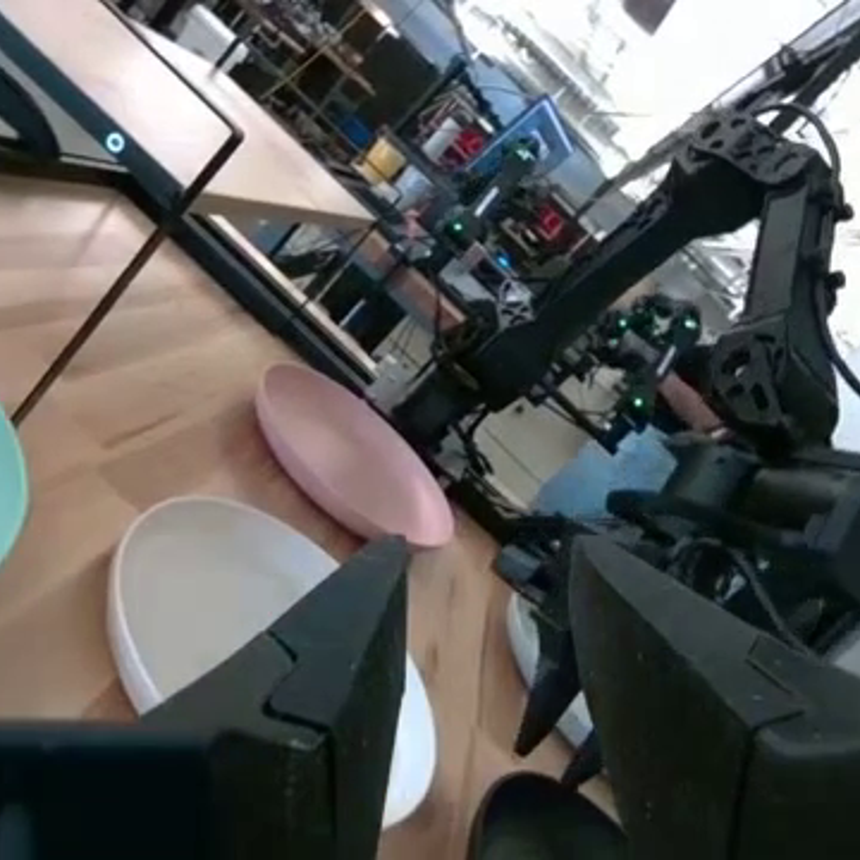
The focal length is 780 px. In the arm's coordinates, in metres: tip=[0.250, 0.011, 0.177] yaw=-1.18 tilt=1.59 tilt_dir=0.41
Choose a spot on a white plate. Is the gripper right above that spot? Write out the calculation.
White plate: at (216, 564)
Spot straight below the gripper: below the image
Error right in the image: about 0.002 m
Error up in the image: about 0.265 m
Image right, in the arm's axes = (cos(yaw), sin(yaw)) = (cos(-1.18), sin(-1.18)) = (0.381, -0.925)
Image up, in the arm's axes = (-sin(yaw), cos(yaw)) = (0.925, 0.381)
Move = error right * image right + error up * image up = 0.002 * (0.381, -0.925) + 0.265 * (0.925, 0.381) = (0.246, 0.099) m
Target = tip + move = (0.250, 0.011) + (0.246, 0.099) = (0.496, 0.110) m
Distance to move = sqrt(0.246^2 + 0.099^2) = 0.265 m
Lined up (within 0.02 m)? 0.265 >= 0.02, so no
